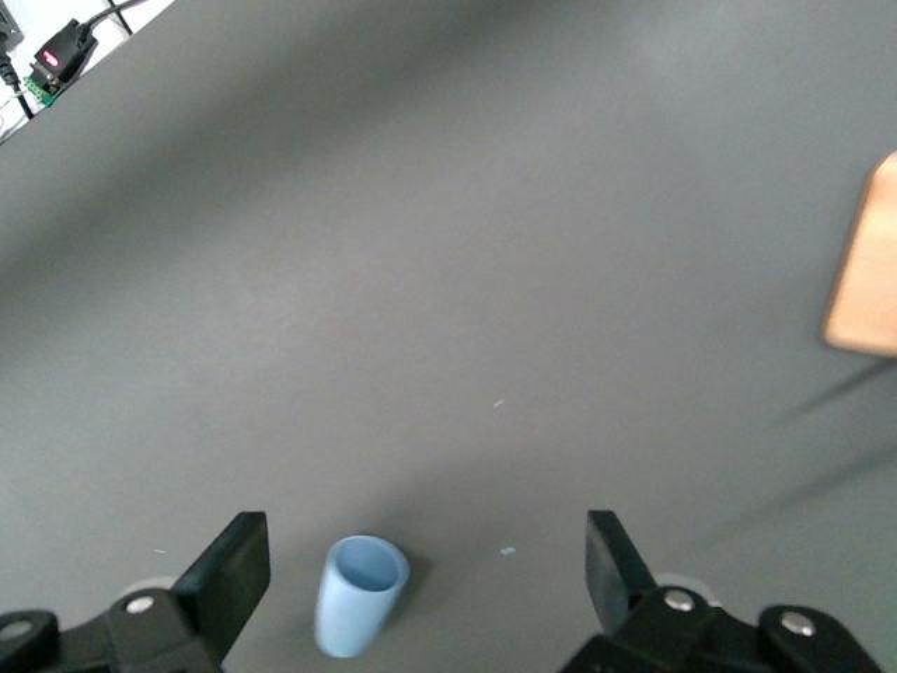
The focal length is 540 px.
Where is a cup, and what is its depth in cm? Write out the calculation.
Pixel: (366, 568)
Edge pixels: (320, 585), (392, 609)
Apparent span = sqrt((392 - 320)**2 + (609 - 585)**2) = 76 px
Actual span ~ 7.6 cm
Depth = focal length * actual span / apparent span = 540 * 7.6 / 76 = 54.0 cm
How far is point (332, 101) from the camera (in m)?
0.522
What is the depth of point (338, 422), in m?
0.575
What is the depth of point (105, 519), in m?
0.642
